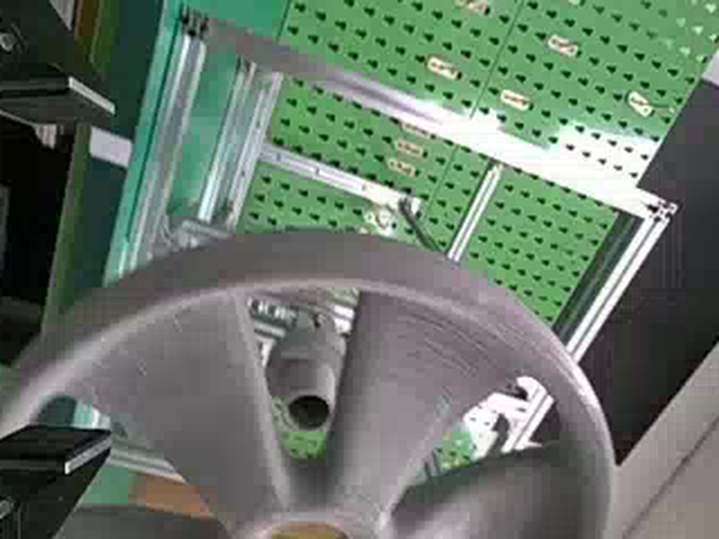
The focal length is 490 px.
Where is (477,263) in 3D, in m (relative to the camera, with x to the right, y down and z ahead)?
(0.324, -0.015, 1.360)

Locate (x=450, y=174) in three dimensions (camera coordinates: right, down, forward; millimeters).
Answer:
(232, -246, 1265)

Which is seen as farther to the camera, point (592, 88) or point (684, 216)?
point (684, 216)

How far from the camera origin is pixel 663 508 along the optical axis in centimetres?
192.0

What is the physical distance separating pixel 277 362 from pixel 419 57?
0.997 metres

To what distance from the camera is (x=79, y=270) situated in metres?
0.382

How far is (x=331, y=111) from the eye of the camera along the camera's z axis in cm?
117.9

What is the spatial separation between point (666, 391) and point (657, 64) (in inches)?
43.40

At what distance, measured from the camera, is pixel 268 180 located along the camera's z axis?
1.226m

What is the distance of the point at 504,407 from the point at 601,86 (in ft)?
3.401

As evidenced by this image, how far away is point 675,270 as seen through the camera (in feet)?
4.951

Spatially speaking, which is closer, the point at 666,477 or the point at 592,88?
the point at 592,88

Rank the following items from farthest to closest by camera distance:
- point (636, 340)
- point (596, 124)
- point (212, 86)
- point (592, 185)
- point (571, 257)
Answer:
point (636, 340) > point (571, 257) > point (596, 124) > point (212, 86) > point (592, 185)

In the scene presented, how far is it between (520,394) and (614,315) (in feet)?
3.973

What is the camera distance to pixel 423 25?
113.4cm

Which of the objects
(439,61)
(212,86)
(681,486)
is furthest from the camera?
(681,486)

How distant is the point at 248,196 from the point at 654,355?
140.5 cm

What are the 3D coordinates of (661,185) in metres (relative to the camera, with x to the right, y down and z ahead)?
(0.843, -0.236, 1.396)

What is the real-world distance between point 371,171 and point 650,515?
1.799 metres

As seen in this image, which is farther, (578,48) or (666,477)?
(666,477)

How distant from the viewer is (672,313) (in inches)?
61.99

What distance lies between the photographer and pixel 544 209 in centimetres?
132.4

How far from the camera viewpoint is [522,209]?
1318 mm
